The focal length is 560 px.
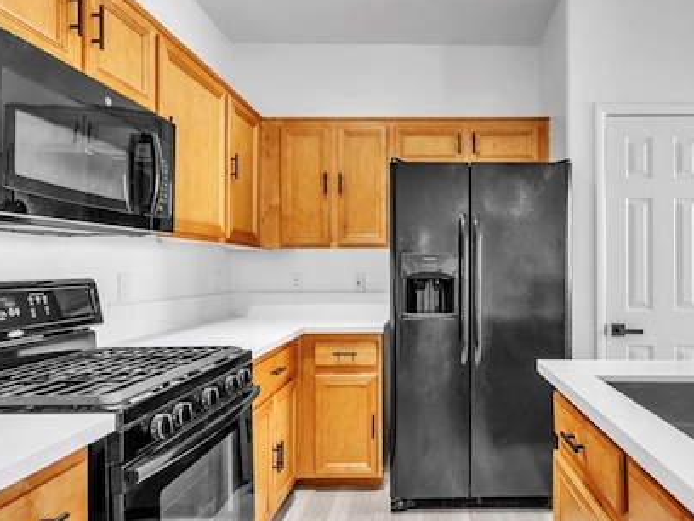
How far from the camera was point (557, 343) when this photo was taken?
2.67 meters

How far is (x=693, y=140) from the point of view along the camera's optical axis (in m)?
2.72

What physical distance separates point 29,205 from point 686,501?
1.50 m

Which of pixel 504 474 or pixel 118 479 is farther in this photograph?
pixel 504 474

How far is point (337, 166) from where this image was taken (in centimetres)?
351

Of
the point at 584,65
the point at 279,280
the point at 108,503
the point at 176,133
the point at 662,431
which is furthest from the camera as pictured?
the point at 279,280

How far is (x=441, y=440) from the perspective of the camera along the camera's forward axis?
2772 millimetres

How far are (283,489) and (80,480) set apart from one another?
1711 mm

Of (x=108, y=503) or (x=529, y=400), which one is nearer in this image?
(x=108, y=503)

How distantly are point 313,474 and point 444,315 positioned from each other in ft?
3.68

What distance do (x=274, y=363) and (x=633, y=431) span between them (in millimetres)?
1868

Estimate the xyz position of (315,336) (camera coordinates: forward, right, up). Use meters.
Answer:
(3.06, -0.16, -0.41)

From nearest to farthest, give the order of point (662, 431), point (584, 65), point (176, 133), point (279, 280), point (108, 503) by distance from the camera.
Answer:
point (662, 431) → point (108, 503) → point (176, 133) → point (584, 65) → point (279, 280)

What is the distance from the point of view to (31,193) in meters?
1.47

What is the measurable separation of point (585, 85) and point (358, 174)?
1.40m

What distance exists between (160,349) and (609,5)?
2.67 meters

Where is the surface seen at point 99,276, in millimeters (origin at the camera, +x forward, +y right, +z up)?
(2389, -963, -67)

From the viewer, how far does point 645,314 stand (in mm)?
2713

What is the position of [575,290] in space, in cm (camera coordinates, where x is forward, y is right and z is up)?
(278, 119, -15)

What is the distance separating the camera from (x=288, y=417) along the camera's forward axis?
9.41 ft

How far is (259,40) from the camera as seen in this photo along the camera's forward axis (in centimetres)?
378

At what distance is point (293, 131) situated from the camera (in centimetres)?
357

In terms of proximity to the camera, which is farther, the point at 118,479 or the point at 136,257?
the point at 136,257
